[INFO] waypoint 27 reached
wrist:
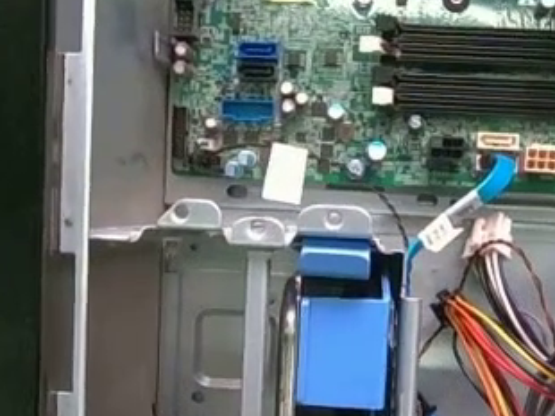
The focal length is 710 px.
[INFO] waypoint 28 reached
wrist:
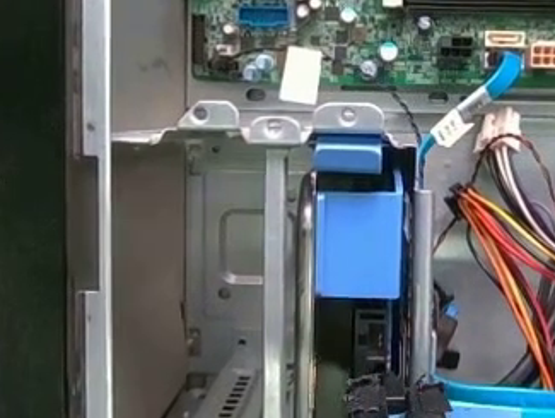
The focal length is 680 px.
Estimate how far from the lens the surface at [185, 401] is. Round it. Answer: 12 in
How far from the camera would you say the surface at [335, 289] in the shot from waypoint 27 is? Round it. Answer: 7 in
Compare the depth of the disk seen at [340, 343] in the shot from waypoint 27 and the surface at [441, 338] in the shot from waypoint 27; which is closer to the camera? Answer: the disk seen at [340, 343] in the shot from waypoint 27
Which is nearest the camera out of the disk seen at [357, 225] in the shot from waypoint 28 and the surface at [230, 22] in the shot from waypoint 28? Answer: the disk seen at [357, 225] in the shot from waypoint 28
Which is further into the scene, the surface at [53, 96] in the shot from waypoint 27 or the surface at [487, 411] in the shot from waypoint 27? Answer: the surface at [487, 411] in the shot from waypoint 27
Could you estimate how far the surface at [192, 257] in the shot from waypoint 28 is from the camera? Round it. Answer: 13 in
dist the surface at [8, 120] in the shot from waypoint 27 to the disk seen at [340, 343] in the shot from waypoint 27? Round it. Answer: 4 in
